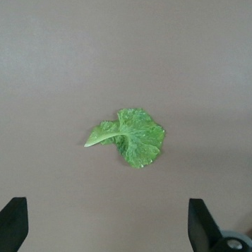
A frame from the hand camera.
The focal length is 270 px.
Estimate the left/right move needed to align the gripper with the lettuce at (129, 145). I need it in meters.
Approximately 0.019 m right.
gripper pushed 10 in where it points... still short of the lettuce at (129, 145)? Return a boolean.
True
